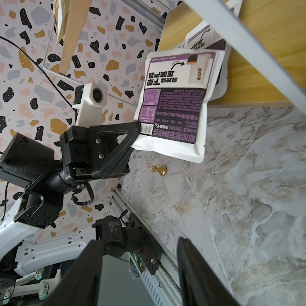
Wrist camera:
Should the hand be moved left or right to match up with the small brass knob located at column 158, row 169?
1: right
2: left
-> 1: right
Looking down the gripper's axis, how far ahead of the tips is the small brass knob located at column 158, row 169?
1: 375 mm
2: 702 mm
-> 1: 375 mm
